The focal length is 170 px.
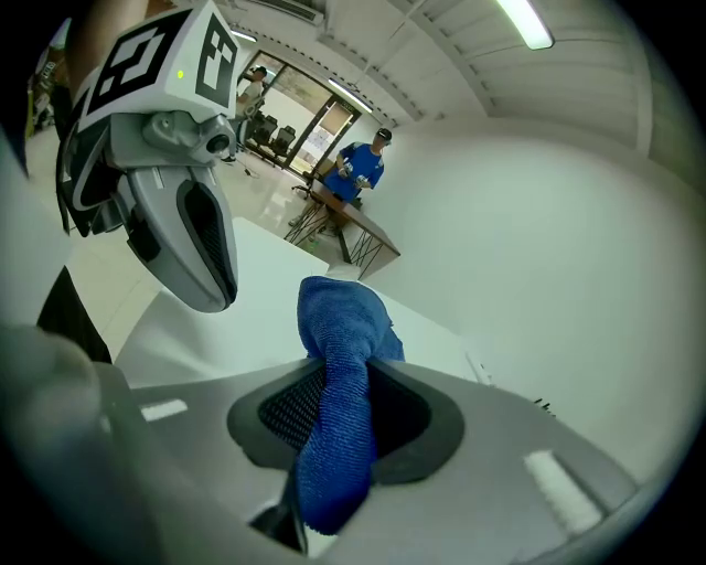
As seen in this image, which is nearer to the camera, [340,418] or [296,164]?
[340,418]

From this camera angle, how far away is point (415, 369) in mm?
80

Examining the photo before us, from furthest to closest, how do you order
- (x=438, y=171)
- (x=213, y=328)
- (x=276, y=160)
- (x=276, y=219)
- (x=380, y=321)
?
(x=276, y=160) > (x=276, y=219) > (x=438, y=171) > (x=213, y=328) > (x=380, y=321)

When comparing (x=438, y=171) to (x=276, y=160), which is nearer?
(x=438, y=171)

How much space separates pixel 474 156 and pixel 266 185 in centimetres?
278.5

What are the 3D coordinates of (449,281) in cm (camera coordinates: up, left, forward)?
(-3.5, -65.6, 102.1)

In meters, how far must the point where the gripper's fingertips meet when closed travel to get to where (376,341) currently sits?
0.027

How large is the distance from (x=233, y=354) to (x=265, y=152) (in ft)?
15.570

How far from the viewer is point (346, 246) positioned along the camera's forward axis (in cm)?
232.8

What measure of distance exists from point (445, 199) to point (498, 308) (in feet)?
3.349

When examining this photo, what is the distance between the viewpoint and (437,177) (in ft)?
4.717

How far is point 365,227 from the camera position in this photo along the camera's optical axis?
1.320 meters

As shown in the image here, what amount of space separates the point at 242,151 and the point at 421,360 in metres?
4.505

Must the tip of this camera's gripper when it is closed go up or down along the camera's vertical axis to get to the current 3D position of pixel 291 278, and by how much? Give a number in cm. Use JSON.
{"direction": "up", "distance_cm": 4.9}

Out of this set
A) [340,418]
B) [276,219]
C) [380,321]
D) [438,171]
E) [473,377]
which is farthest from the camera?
[276,219]

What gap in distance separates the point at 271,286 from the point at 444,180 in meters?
1.772

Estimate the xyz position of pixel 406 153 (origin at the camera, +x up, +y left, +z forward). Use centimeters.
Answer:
(183.2, -81.9, 208.6)

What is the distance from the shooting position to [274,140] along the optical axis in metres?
3.199

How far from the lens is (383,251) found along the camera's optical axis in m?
1.678

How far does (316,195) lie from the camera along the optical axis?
43.81 inches

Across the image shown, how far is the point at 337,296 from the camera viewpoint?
0.126 m

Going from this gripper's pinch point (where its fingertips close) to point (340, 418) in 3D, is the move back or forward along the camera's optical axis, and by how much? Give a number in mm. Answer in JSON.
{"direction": "back", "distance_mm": 36}

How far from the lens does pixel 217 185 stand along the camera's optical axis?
106mm

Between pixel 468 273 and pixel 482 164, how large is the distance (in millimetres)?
1014

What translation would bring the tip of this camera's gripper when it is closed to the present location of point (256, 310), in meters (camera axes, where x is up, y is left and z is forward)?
(0.005, 0.127, 0.107)

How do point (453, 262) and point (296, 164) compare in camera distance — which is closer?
point (453, 262)

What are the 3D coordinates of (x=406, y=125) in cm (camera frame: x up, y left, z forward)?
(305.0, -110.4, 256.7)
